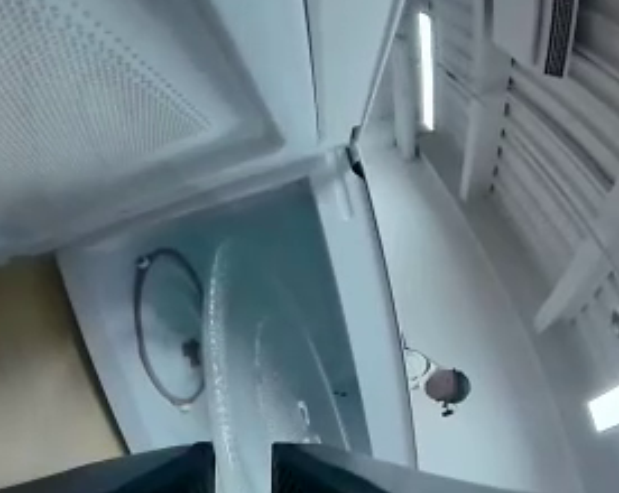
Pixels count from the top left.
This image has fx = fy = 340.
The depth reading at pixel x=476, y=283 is 3.19 m.
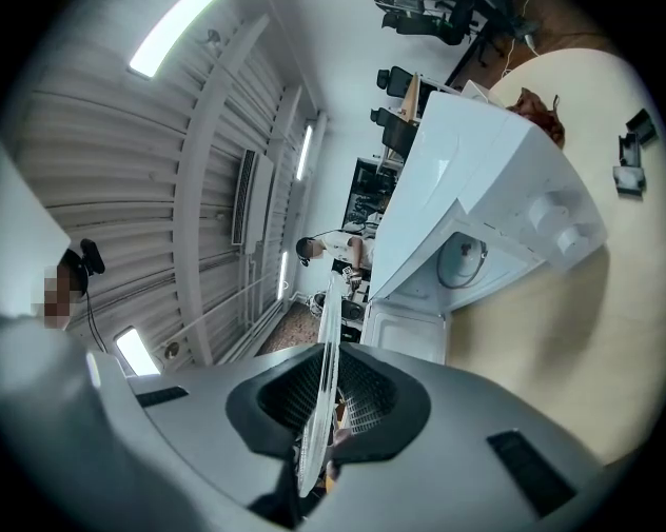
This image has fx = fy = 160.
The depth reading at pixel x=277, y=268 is 4.23 m.
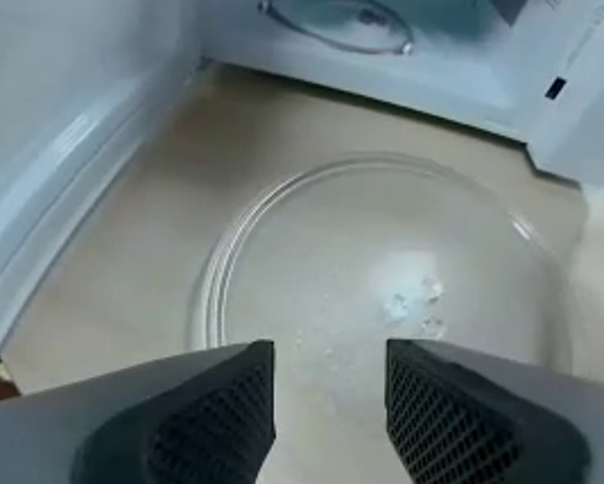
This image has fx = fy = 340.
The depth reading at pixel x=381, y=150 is 0.28 m.
